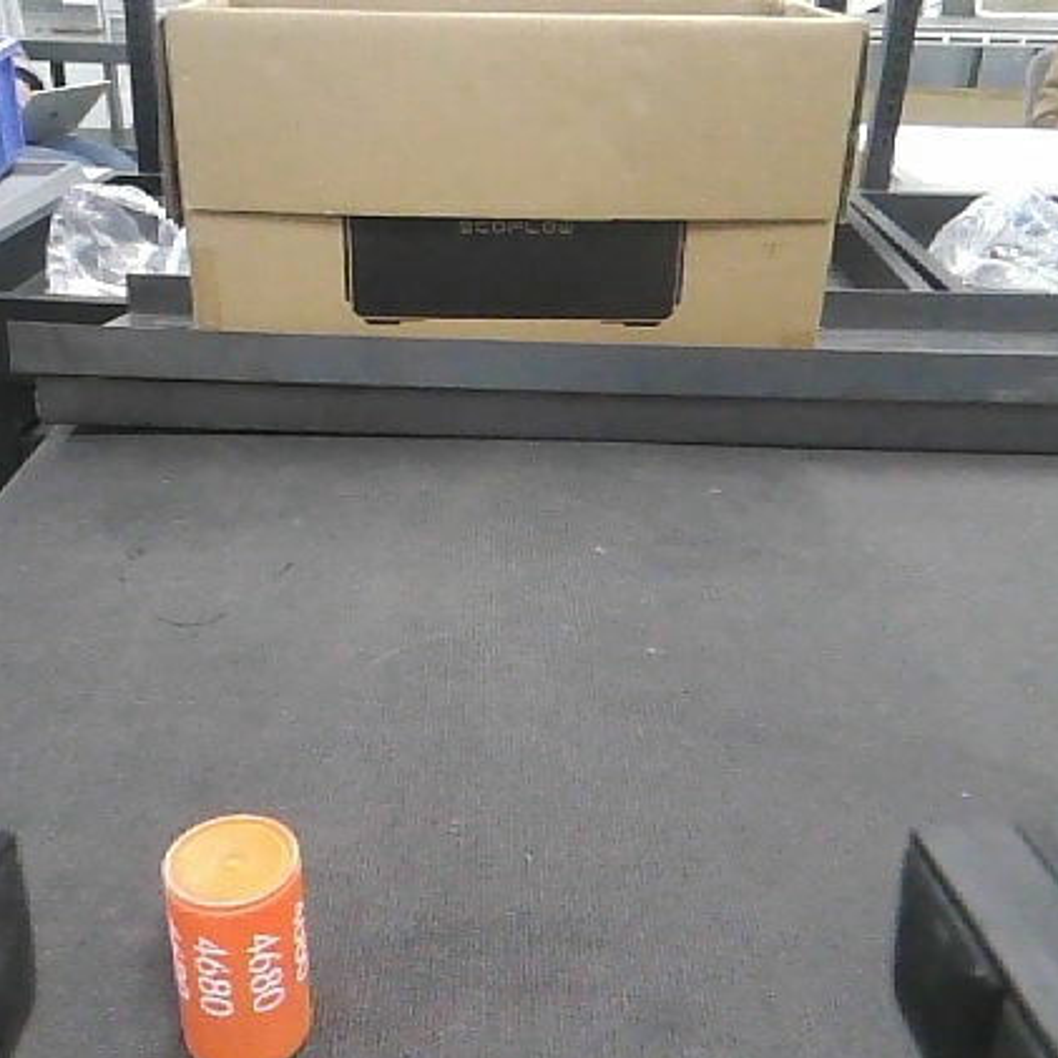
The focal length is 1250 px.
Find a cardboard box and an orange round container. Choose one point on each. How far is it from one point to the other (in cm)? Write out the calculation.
Cardboard box: at (493, 169), depth ~ 86.6 cm
Orange round container: at (232, 873), depth ~ 41.7 cm
Difference across the image ~ 38.5 cm
Depth difference = 86.6 - 41.7 = 44.9 cm
Total distance = sqrt(difference across the image**2 + depth difference**2) = sqrt(38.5**2 + 44.9**2) = 59.1 cm
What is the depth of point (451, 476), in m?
0.88
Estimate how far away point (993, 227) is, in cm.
165.1
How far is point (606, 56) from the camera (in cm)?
83.3
